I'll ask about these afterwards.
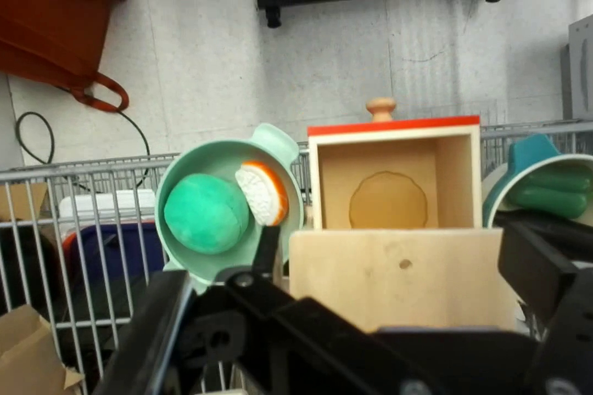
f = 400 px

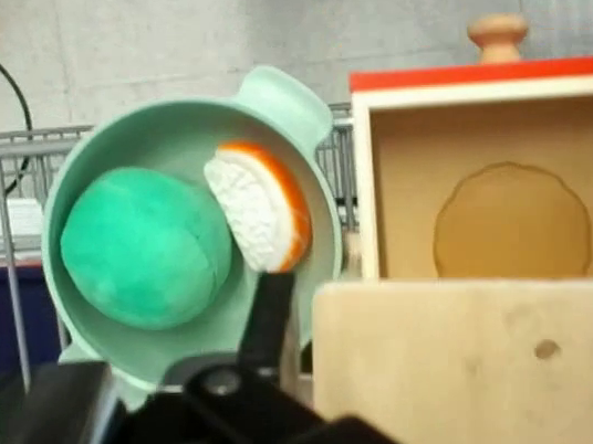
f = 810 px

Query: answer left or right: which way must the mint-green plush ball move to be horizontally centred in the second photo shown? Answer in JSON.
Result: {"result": "right"}
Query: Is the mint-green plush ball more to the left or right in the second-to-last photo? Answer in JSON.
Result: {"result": "left"}
